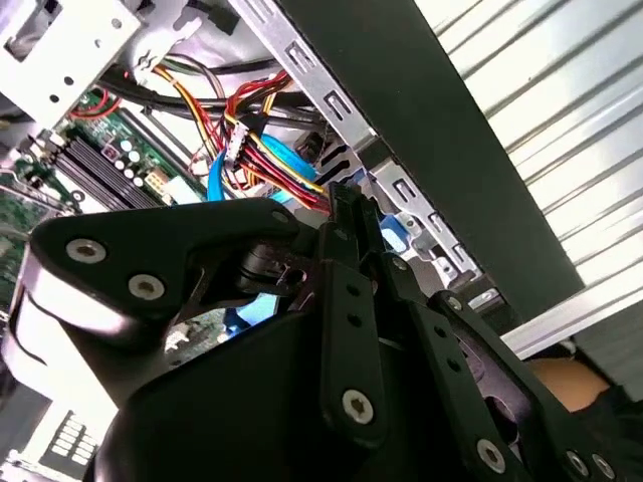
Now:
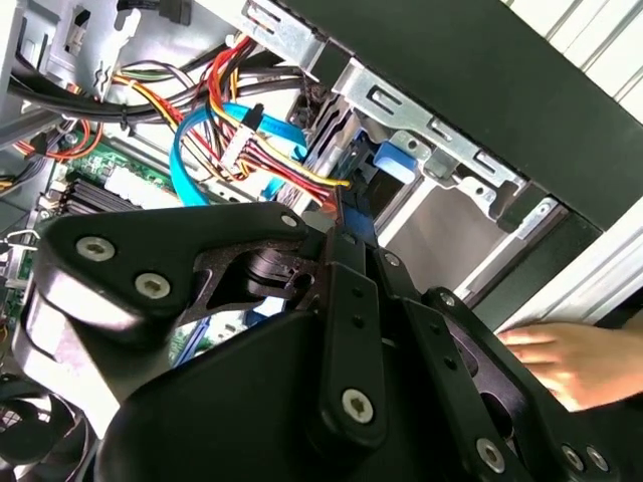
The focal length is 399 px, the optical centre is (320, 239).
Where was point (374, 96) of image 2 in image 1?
[397, 185]
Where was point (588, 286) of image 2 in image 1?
hidden
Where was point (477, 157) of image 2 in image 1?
[455, 247]
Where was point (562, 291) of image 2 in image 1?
hidden
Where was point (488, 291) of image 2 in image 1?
hidden
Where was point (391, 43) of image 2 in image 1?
[424, 156]
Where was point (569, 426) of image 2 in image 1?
on the gripper
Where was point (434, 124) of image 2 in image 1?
[433, 217]
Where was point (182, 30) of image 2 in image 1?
[223, 37]
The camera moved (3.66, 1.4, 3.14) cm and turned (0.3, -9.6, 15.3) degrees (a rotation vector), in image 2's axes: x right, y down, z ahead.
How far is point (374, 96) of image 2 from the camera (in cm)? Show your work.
Match in image 1: (397, 185)
Lens distortion: small
With the camera's turn undone = (397, 185) rotated by (-0.3, 9.6, -15.3) degrees = (451, 156)
Disparity in x = 451 - 374 = 77 px
Pixels from centre = 451 - 320 = 131 px
Depth = (focal length × move right - pixels from centre × move ahead) / disparity = (399 × 3.66 - 131 × 3.14) / 77 = (1460.34 - 411.34) / 77 = 1049 / 77 = 13.6 cm
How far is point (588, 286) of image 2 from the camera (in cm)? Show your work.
Match in image 1: hidden, so can't triangulate
Depth by eye ≈ 39.7 cm
